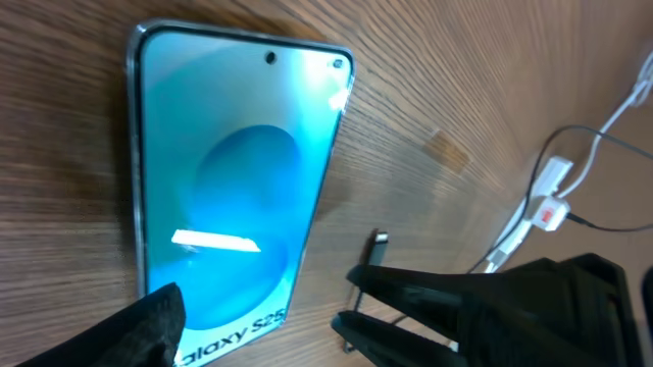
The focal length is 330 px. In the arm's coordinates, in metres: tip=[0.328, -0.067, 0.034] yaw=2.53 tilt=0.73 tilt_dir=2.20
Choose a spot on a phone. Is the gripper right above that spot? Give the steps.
Phone: at (239, 92)
Going straight down, the gripper lands at: (250, 221)
Offset right in the image ~ 0.004 m
Offset up in the image ~ 0.048 m
Image right, in the arm's axes = (cos(yaw), sin(yaw)) = (cos(2.53), sin(2.53)) = (-0.819, 0.574)
Image up, in the arm's axes = (-sin(yaw), cos(yaw)) = (-0.574, -0.819)
Move = offset right * image right + offset up * image up = 0.004 * (-0.819, 0.574) + 0.048 * (-0.574, -0.819) = (-0.031, -0.037) m
Goal = tip + move = (0.328, -0.067) + (-0.031, -0.037) = (0.297, -0.104) m
Distance to move = sqrt((-0.031)**2 + (-0.037)**2) = 0.048 m
Lined up (within 0.02 m)? 0.048 >= 0.02, so no
